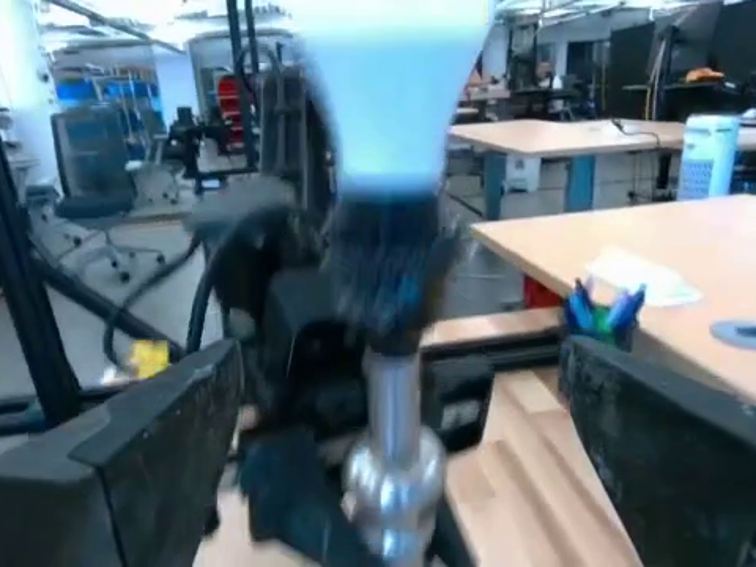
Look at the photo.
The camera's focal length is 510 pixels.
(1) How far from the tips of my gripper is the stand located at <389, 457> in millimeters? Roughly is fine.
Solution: About 75 millimeters
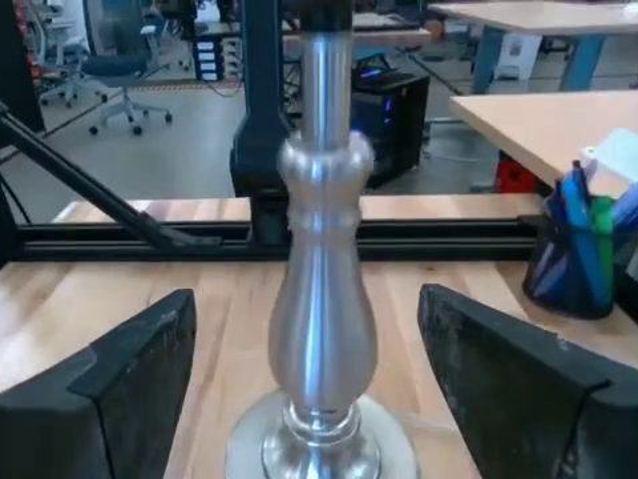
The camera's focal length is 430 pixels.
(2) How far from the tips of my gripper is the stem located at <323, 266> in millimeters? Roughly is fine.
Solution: About 81 millimeters
